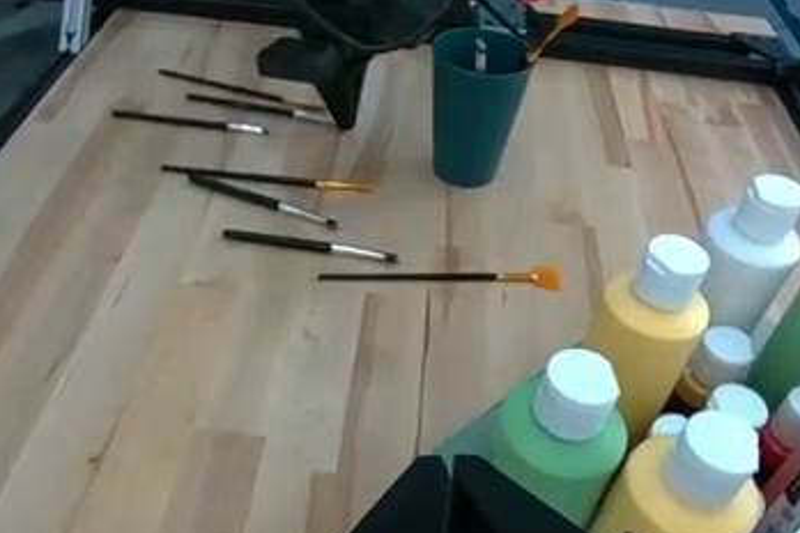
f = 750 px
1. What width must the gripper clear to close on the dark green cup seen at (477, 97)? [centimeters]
6.6
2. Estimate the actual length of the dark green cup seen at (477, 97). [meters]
0.119
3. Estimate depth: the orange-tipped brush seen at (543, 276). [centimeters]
55.7
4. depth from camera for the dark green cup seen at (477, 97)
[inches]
22.2
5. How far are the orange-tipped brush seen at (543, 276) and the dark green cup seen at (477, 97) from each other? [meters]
0.145
